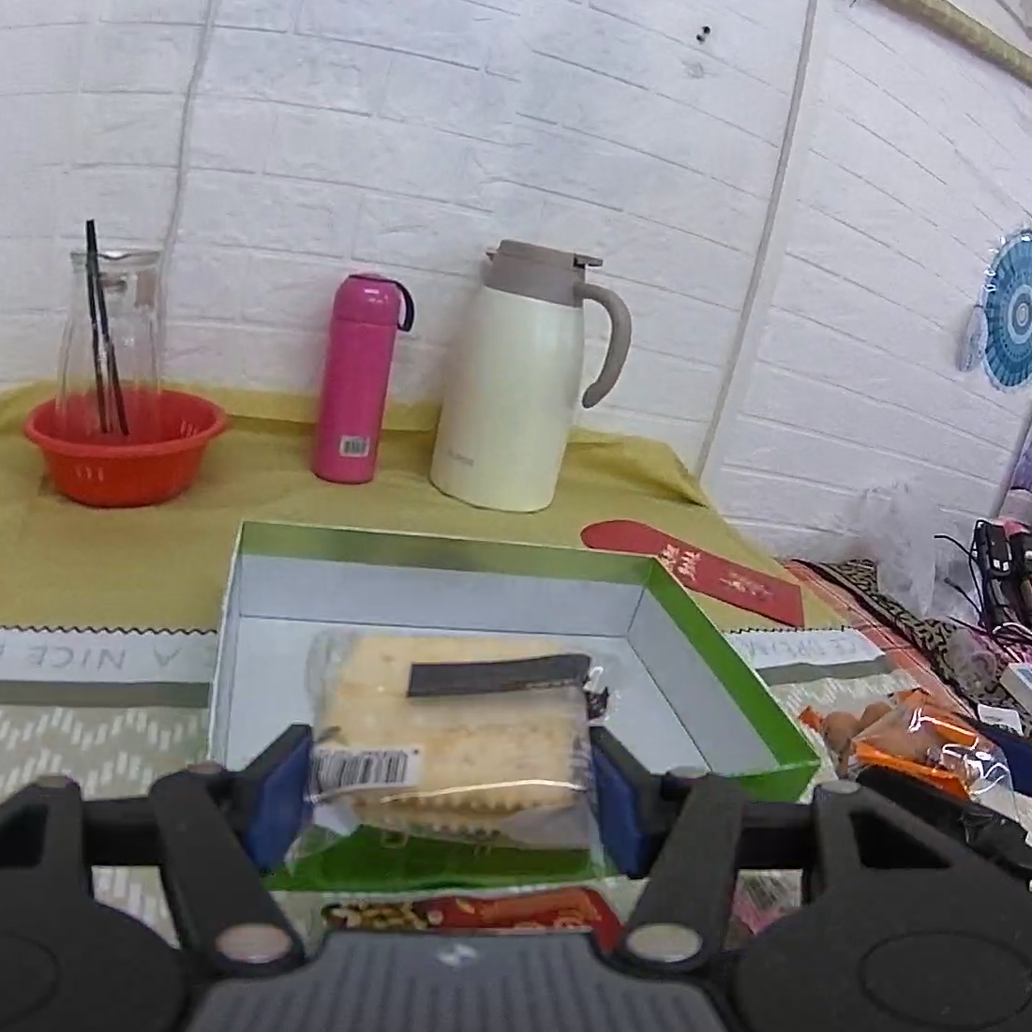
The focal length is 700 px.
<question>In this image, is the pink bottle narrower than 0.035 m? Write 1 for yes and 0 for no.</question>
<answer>0</answer>
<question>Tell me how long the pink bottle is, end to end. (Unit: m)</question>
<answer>About 0.200 m</answer>
